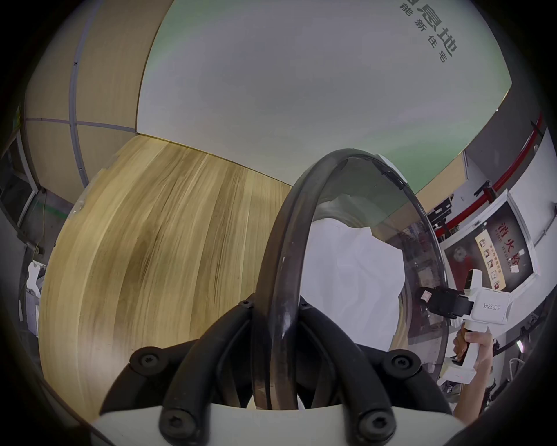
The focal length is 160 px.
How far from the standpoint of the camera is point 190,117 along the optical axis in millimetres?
363

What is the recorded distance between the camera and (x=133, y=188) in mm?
287

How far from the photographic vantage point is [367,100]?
1.101 feet

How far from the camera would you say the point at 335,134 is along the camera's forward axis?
43.1cm

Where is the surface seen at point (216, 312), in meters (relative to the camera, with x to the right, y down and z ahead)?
(-0.113, 0.161, 0.262)

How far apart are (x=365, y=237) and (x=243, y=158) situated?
42.2 centimetres

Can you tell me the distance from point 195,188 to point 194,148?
168mm

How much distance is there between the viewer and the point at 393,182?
0.215 metres

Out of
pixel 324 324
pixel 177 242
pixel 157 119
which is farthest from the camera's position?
pixel 157 119

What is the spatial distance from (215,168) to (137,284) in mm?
370

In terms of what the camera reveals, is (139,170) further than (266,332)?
Yes

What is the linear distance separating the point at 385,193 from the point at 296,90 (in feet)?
1.094

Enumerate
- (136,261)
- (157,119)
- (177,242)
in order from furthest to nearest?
(157,119), (177,242), (136,261)

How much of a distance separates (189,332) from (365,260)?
0.315m

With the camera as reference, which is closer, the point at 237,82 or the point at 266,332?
the point at 266,332

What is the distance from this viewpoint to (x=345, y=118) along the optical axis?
1.282 feet

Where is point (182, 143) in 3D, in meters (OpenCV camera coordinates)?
(-0.302, -0.253, 0.423)

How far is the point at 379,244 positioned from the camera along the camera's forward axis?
251mm

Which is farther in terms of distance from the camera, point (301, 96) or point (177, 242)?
point (301, 96)

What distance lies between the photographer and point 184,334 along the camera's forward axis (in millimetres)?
210

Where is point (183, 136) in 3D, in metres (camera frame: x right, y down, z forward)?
(-0.292, -0.267, 0.406)

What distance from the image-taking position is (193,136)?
413 mm

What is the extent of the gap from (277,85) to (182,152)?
33.2cm
